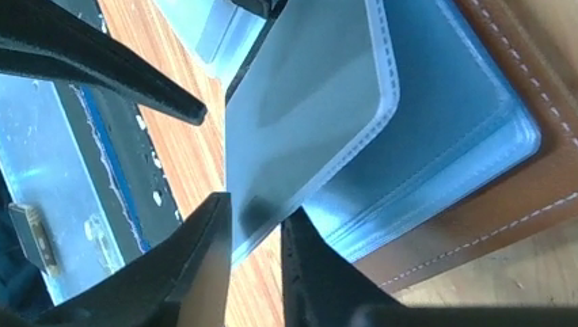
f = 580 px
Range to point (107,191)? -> 35.9 cm.
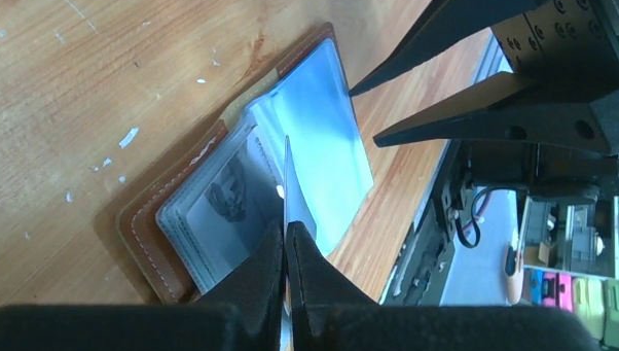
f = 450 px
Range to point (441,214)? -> 42.9 cm.
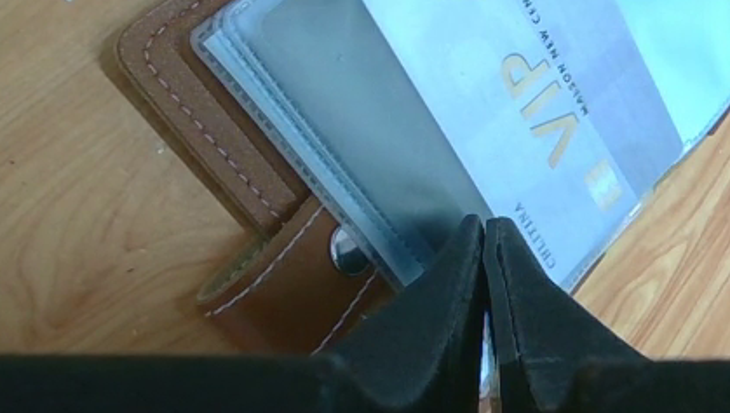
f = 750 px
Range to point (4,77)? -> 12.2 cm.
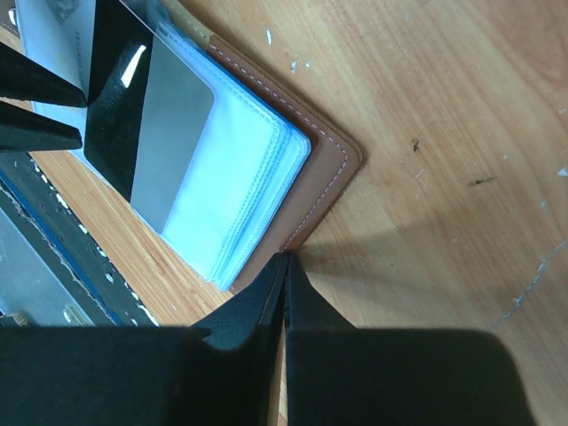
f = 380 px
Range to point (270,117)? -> 10.9 cm.
